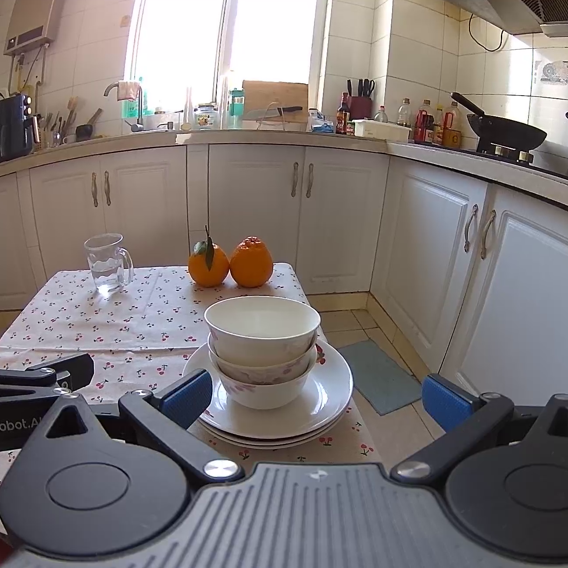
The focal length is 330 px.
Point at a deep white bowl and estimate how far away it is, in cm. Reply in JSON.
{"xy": [262, 343], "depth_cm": 25.9}
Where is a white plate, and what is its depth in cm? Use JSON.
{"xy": [325, 394], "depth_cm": 33.2}
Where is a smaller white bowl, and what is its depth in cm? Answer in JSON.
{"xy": [281, 373], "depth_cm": 27.6}
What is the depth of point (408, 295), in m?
1.251
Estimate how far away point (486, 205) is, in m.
0.782
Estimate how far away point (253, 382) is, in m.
0.275
